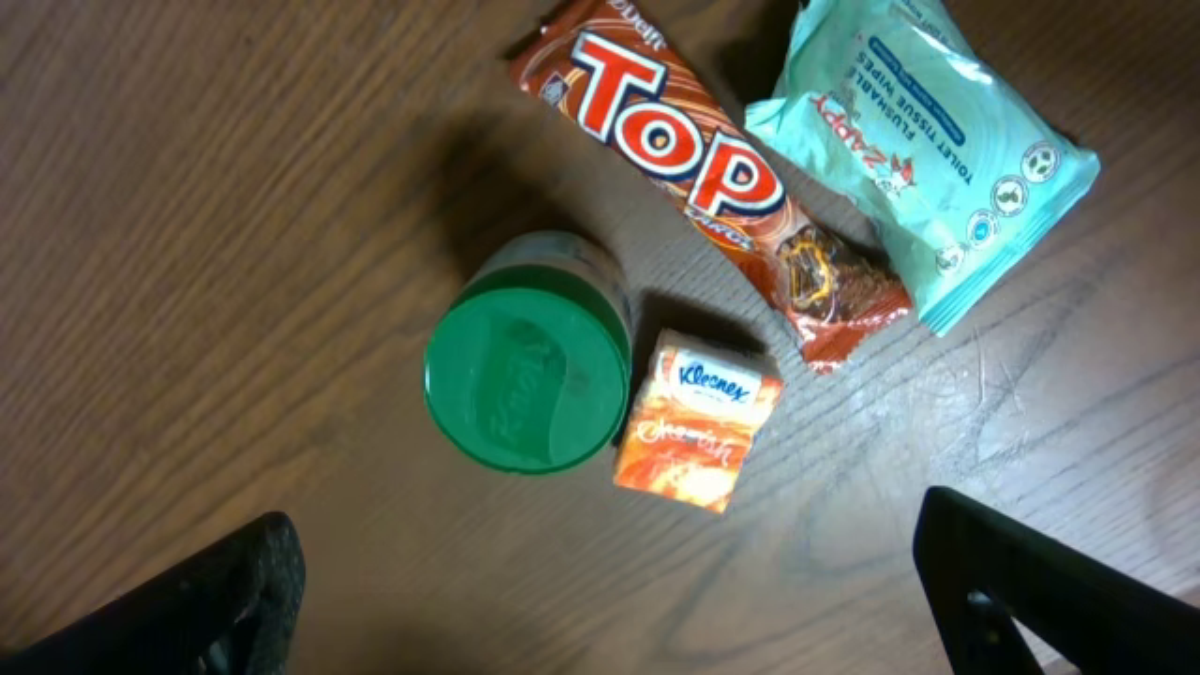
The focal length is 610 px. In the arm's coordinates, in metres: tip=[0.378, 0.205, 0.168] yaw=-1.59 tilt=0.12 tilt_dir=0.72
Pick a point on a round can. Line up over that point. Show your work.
Round can: pixel (527, 353)
Spot straight below the gripper: (622, 345)
Error right in the picture ≈ -0.028 m
Error up in the picture ≈ -0.002 m
Picture right, in the arm's axes = (cos(yaw), sin(yaw)) = (cos(-1.59), sin(-1.59)) = (-0.019, -1.000)
Picture up, in the arm's axes = (-sin(yaw), cos(yaw)) = (1.000, -0.019)
Move = error right * picture right + error up * picture up = -0.028 * (-0.019, -1.000) + (-0.002) * (1.000, -0.019) = (-0.001, 0.028) m
Goal = tip + move = (0.378, 0.205) + (-0.001, 0.028) = (0.377, 0.233) m
Length of the move = sqrt((-0.001)^2 + 0.028^2) = 0.028 m
Already lined up (within 0.02 m)? 0.028 >= 0.02, so no
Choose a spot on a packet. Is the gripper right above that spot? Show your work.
Packet: pixel (893, 115)
Spot straight below the gripper: (622, 345)
Error right in the picture ≈ 0.086 m
Error up in the picture ≈ 0.068 m
Picture right, in the arm's axes = (cos(yaw), sin(yaw)) = (cos(-1.59), sin(-1.59)) = (-0.019, -1.000)
Picture up, in the arm's axes = (-sin(yaw), cos(yaw)) = (1.000, -0.019)
Move = error right * picture right + error up * picture up = 0.086 * (-0.019, -1.000) + 0.068 * (1.000, -0.019) = (0.066, -0.087) m
Goal = tip + move = (0.378, 0.205) + (0.066, -0.087) = (0.444, 0.118) m
Length of the move = sqrt(0.066^2 + (-0.087)^2) = 0.109 m
Lined up (within 0.02 m)? 0.109 >= 0.02, so no
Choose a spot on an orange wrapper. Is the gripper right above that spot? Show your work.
Orange wrapper: pixel (709, 392)
Spot straight below the gripper: (622, 345)
Error right in the picture ≈ 0.033 m
Error up in the picture ≈ -0.036 m
Picture right, in the arm's axes = (cos(yaw), sin(yaw)) = (cos(-1.59), sin(-1.59)) = (-0.019, -1.000)
Picture up, in the arm's axes = (-sin(yaw), cos(yaw)) = (1.000, -0.019)
Move = error right * picture right + error up * picture up = 0.033 * (-0.019, -1.000) + (-0.036) * (1.000, -0.019) = (-0.037, -0.032) m
Goal = tip + move = (0.378, 0.205) + (-0.037, -0.032) = (0.341, 0.173) m
Length of the move = sqrt((-0.037)^2 + (-0.032)^2) = 0.049 m
Lined up (within 0.02 m)? 0.049 >= 0.02, so no
